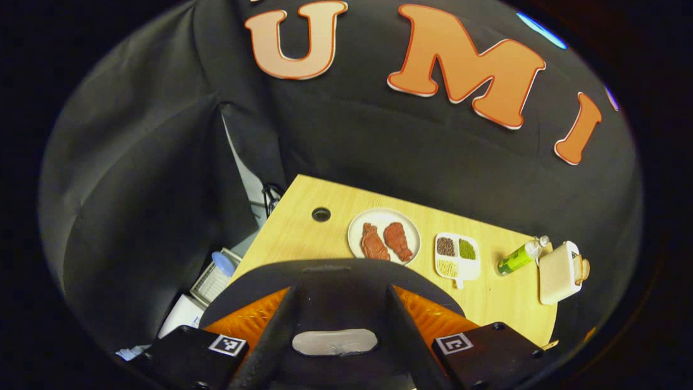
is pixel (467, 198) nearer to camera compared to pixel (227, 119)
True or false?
true
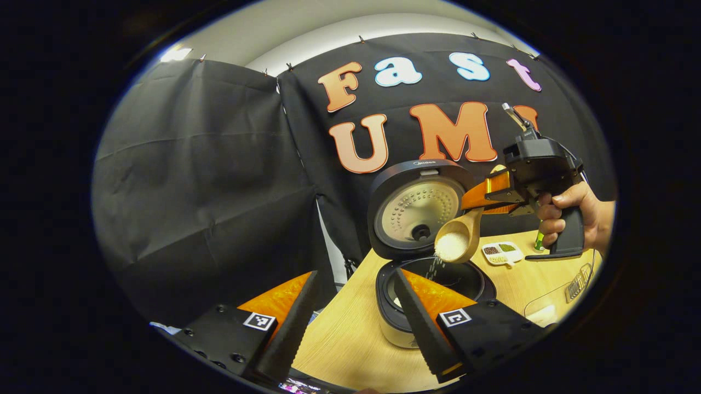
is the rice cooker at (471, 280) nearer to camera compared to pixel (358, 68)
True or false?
true
